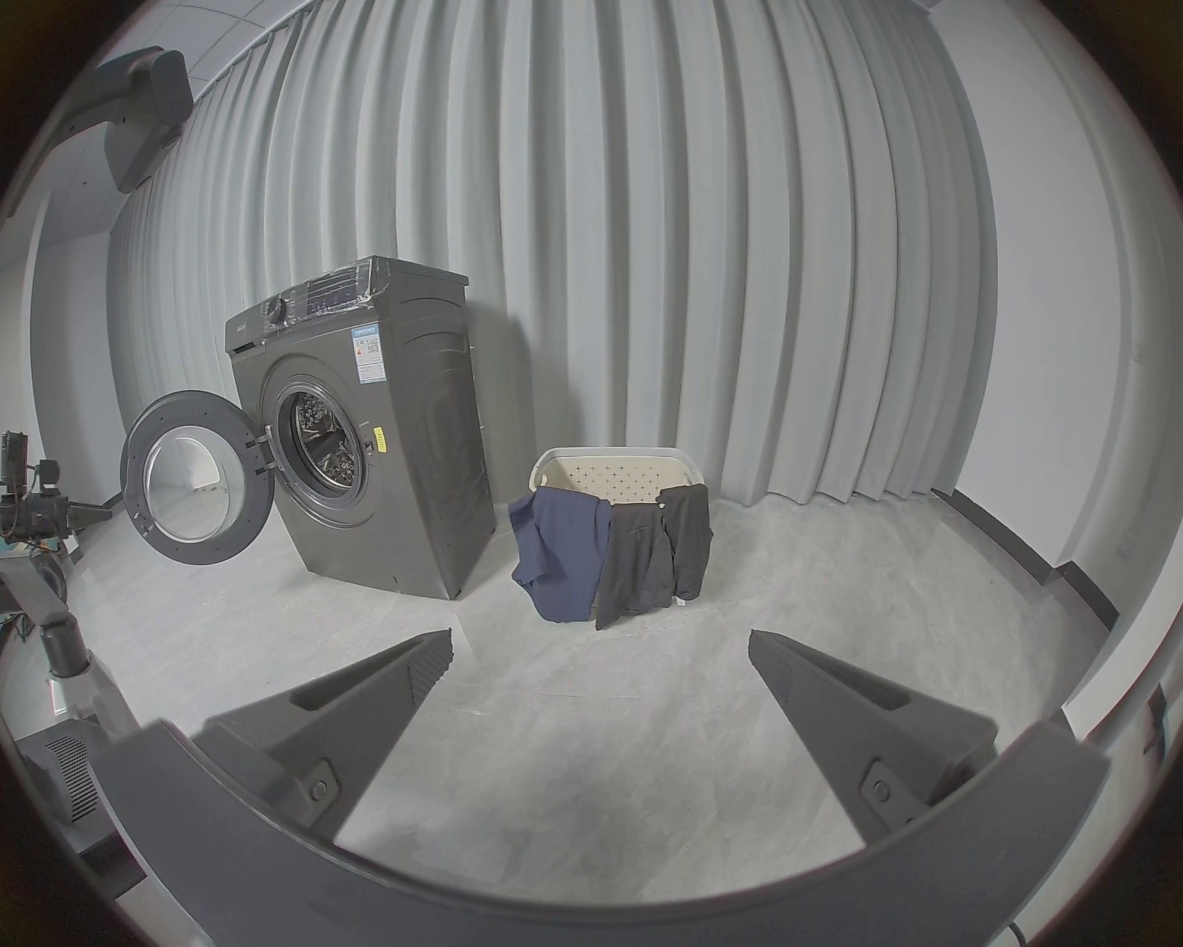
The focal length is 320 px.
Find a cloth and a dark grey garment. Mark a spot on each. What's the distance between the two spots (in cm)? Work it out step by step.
Cloth: pixel (561, 528), depth: about 65.5 cm
Dark grey garment: pixel (638, 563), depth: about 68.0 cm
Difference in the image plane: about 18.5 cm
Depth difference = 68.0 - 65.5 = 2.5 cm
Distance = sqrt(difference in the image plane^2 + depth difference^2) = sqrt(18.5^2 + 2.5^2) = 18.7 cm
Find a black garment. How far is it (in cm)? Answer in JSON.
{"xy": [684, 504], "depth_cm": 63.5}
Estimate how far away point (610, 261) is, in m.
0.881
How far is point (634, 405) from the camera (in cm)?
113.6
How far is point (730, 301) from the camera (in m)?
0.928
